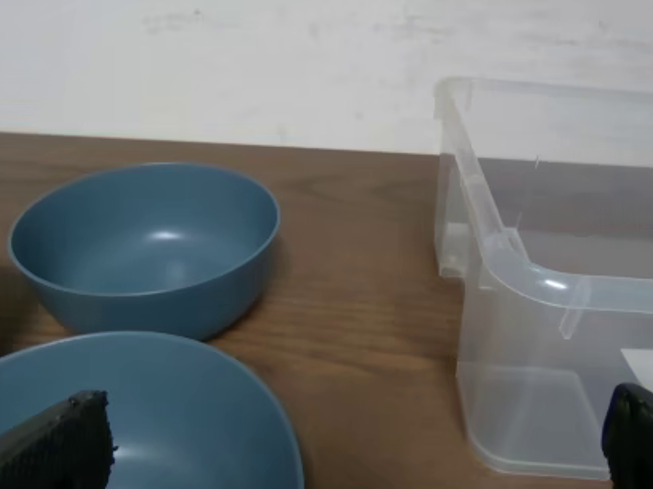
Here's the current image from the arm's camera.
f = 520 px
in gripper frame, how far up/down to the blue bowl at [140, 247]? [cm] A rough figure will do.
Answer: 11 centimetres down
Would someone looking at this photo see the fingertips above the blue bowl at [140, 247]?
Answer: no
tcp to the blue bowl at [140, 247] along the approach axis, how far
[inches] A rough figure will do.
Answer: 11 inches
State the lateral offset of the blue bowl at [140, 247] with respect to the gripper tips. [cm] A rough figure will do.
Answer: 16 centimetres to the left
